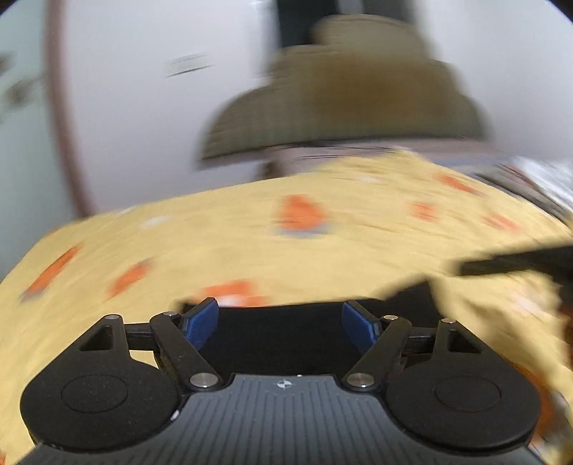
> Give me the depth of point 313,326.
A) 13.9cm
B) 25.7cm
B) 25.7cm
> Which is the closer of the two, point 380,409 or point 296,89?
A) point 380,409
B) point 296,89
A) point 380,409
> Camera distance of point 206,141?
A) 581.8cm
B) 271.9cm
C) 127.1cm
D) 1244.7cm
C) 127.1cm
